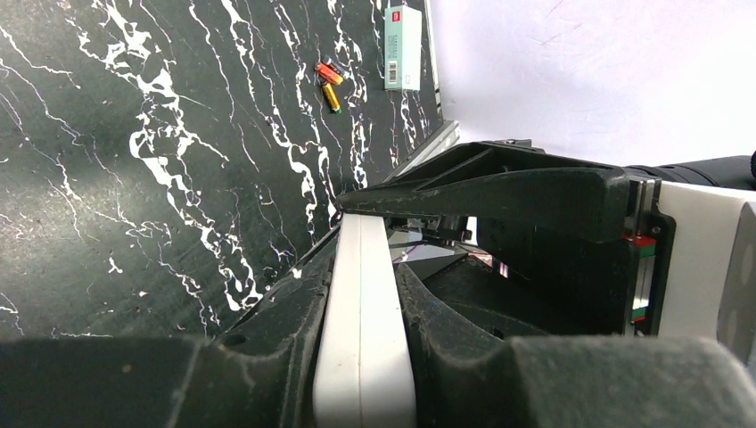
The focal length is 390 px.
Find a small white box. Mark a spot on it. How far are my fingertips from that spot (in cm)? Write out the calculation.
Where the fingertips would meet: pixel (364, 263), depth ≈ 14.9 cm
Small white box: pixel (402, 18), depth ≈ 54.1 cm
Ahead = object depth - fingertip depth = 54.1 - 14.9 = 39.2 cm
Right of the fingertips ≈ 4.7 cm
Down from the fingertips ≈ -29.9 cm
Distance = √(ahead² + right² + down²) = √(39.2² + 4.7² + (-29.9)²) = 49.5 cm
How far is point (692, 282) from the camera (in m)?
0.119
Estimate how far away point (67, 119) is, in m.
0.261
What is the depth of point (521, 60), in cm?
67.9
